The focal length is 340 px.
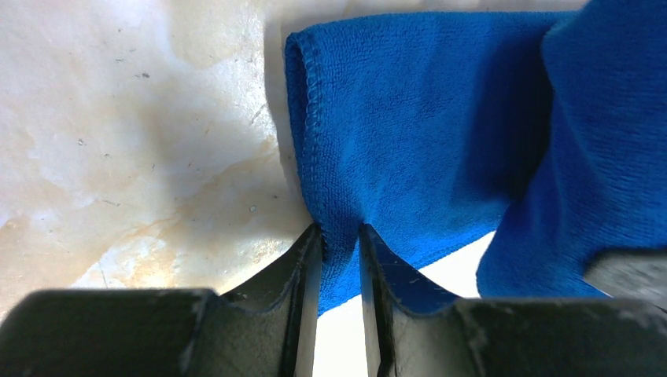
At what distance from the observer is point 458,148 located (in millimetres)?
169

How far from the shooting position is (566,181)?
0.353 ft

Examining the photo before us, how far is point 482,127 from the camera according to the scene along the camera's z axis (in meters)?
0.171

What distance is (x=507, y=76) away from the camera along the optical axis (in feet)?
0.525

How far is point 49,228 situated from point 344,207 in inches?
3.74

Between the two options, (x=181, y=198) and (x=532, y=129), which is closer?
(x=181, y=198)

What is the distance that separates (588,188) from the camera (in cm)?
9.8

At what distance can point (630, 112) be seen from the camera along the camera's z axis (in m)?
0.089

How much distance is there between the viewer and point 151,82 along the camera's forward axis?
0.089 m

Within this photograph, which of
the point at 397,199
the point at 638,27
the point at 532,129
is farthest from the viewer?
the point at 532,129

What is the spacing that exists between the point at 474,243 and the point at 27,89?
0.858 ft

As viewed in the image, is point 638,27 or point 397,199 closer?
point 638,27

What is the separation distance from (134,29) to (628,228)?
0.449 ft

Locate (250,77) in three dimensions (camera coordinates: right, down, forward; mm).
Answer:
(-27, -34, 103)

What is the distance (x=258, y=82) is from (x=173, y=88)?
0.97 inches

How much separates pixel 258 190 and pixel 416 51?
78 millimetres

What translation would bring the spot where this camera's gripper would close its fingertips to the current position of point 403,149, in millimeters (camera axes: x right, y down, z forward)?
(28, -36, 0)

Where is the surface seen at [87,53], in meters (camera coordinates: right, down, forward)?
(-0.059, -0.032, 0.079)

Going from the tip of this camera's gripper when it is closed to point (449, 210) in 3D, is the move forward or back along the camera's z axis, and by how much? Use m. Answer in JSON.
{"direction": "forward", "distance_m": 0.041}

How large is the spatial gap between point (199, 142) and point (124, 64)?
0.028 meters

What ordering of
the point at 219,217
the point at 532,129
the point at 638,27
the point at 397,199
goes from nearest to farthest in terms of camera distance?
the point at 638,27 → the point at 219,217 → the point at 397,199 → the point at 532,129

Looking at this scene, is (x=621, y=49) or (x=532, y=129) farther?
(x=532, y=129)

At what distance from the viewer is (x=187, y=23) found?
8.7 centimetres

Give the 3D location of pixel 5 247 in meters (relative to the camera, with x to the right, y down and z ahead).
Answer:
(-0.088, 0.015, 0.089)

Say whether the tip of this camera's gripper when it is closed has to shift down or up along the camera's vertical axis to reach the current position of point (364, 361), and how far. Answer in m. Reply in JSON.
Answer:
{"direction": "down", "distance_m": 0.110}

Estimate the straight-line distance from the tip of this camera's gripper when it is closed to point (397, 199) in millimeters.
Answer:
34

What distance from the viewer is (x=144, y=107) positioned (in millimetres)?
91
